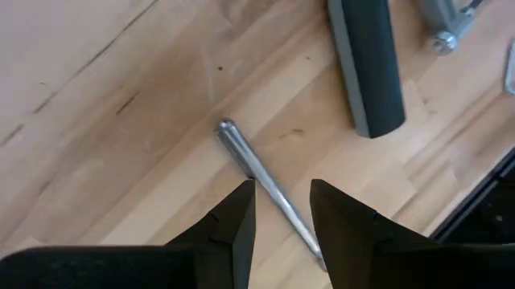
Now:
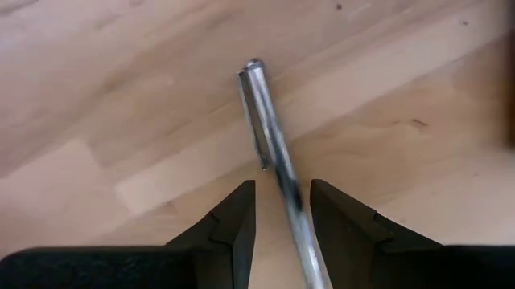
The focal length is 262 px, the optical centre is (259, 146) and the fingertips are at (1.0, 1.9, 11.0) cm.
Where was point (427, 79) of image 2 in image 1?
[294, 100]
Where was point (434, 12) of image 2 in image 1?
[287, 56]
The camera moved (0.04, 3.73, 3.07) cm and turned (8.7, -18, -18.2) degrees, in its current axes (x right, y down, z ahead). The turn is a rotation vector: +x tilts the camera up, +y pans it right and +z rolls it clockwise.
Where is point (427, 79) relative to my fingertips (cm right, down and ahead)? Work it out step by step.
Match in image 1: (294, 100)
Lens distortion: small
With the camera's turn undone = (294, 100) rotated by (-8.7, 18, 18.2) degrees = (390, 166)
Shift in y = 166 − 79 = 87 px
Pixels from centre = 166 − 146 = 20 px
Depth = (focal length × move down − pixels from centre × move ahead) ÷ shift = (262 × 3.73 − 20 × 3.07) ÷ 87 = (977.26 − 61.4) ÷ 87 = 915.86 ÷ 87 = 10.5 cm
Right of the camera = (x − centre x) × depth ÷ focal length = (427 − 259) × 10.5 ÷ 262 = 6.7 cm
Down from the camera = (y − centre y) × depth ÷ focal length = (79 − 146) × 10.5 ÷ 262 = -2.7 cm
From the fingertips = (right, down, depth) − fingertips = (6.7, -2.7, 10.5) − (1.0, 1.9, 11.0) = (5.7, -4.6, -0.5) cm
Between the fingers? no
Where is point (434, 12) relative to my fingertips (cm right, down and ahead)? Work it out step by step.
Match in image 1: (287, 56)
Lens distortion: small
With the camera's turn undone = (287, 56) rotated by (-8.7, 18, 18.2) degrees = (395, 119)
Shift in y = 119 − 12 = 107 px
Pixels from centre = 119 − 146 = -27 px
Depth = (focal length × move down − pixels from centre × move ahead) ÷ shift = (262 × 3.73 − (-27) × 3.07) ÷ 107 = (977.26 − (-82.89)) ÷ 107 = 1060.15 ÷ 107 = 9.9 cm
Right of the camera ≈ 6.7 cm
Down from the camera ≈ -5.2 cm
From the fingertips = (right, down, depth) − fingertips = (6.7, -5.2, 9.9) − (1.0, 1.9, 11.0) = (5.7, -7.1, -1.1) cm
Between the fingers? no
